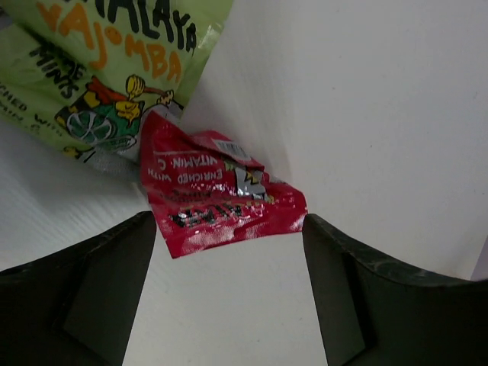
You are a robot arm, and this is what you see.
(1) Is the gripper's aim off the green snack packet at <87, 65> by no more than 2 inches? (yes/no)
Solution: No.
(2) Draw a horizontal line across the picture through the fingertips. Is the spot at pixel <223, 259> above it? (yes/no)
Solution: No.
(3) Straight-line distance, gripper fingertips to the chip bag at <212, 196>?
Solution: About 0.6 inches.
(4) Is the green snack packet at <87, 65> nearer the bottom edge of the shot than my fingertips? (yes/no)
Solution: No.
